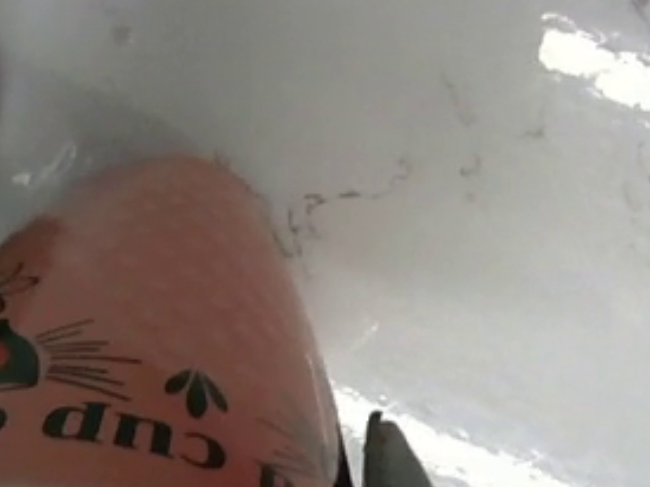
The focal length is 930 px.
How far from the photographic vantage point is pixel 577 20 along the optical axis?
16.2cm

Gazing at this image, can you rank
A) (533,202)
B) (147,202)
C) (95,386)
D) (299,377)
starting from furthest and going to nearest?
(533,202)
(147,202)
(299,377)
(95,386)

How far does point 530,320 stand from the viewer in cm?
17.7

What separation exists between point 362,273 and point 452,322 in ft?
0.07

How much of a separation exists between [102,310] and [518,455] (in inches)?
4.08

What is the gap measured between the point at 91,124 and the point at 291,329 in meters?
0.07

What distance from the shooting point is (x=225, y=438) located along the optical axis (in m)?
0.10

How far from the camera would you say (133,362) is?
10.6cm

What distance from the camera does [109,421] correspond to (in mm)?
96

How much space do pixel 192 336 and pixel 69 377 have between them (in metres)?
0.02

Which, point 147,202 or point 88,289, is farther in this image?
point 147,202

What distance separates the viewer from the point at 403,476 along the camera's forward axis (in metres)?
0.11

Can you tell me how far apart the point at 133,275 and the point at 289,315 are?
2.7 cm

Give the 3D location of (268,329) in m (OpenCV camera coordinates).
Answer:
(-0.008, 0.012, 0.128)

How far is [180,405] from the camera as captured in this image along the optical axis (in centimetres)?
10.2

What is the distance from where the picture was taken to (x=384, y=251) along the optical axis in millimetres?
177

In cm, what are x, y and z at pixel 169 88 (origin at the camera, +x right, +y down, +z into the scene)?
(-2.9, -2.8, 17.4)

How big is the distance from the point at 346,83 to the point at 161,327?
7.2 cm

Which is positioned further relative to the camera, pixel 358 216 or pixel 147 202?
pixel 358 216

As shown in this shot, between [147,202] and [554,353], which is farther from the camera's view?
[554,353]

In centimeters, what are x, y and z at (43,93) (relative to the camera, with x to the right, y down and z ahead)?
(-5.3, -2.8, 17.7)

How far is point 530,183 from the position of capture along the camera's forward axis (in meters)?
0.17

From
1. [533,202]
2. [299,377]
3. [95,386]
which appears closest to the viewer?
[95,386]
